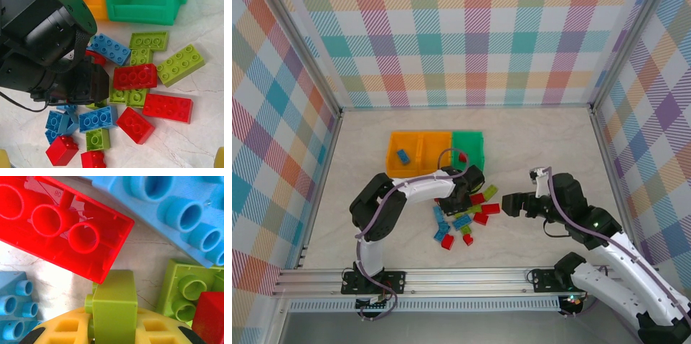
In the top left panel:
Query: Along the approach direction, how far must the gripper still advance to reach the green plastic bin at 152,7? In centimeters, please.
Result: 26.9 cm in the pointing direction.
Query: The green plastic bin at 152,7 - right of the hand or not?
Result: yep
